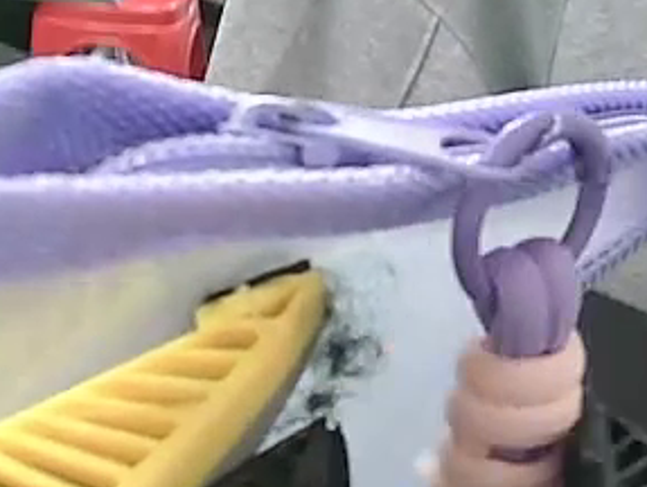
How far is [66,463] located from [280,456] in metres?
0.026

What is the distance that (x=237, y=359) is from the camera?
0.406ft

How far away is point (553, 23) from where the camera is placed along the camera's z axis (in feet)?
2.114

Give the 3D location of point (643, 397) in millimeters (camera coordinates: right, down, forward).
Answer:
(142, 69, 441)

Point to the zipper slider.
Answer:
[300, 125]

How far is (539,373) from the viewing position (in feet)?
0.406

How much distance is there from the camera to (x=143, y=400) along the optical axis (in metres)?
0.114

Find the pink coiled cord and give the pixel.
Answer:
(499, 463)

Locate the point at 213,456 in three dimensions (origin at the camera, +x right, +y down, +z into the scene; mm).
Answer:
(-12, 24, 113)

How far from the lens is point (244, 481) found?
114mm

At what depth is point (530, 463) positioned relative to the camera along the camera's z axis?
12.7cm

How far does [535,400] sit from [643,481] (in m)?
0.017

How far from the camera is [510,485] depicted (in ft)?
0.415

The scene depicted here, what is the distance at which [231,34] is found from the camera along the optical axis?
0.734 metres
